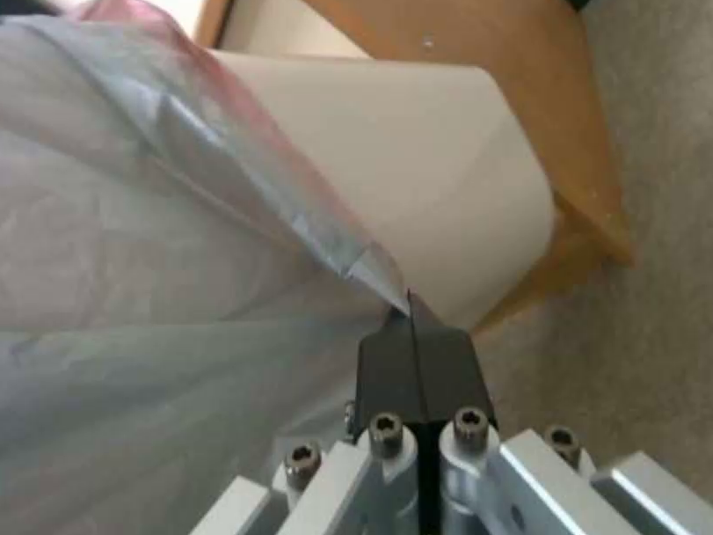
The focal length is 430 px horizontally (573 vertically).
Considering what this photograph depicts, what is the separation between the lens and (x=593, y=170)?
1.517 ft

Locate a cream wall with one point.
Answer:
(412, 181)

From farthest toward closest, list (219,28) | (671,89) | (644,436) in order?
(671,89) > (644,436) > (219,28)

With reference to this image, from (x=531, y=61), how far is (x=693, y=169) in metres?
0.18

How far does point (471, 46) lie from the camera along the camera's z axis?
39.4 cm

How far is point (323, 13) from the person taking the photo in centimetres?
30.3

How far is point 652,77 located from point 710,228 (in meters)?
0.17

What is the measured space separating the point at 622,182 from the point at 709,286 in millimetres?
138

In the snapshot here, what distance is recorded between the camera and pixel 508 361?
21.93 inches

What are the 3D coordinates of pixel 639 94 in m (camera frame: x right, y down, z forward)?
(0.341, -0.156, 0.497)

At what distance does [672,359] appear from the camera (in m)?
0.40

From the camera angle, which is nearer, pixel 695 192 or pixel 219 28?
pixel 219 28

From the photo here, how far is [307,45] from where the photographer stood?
0.32m

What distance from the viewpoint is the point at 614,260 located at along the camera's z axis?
468 millimetres

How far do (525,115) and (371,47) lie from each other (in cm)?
17.9

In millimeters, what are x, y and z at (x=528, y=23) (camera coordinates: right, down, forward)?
(204, -216, 496)

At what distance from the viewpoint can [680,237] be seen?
41.6cm

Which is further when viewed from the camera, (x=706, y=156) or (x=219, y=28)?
(x=706, y=156)
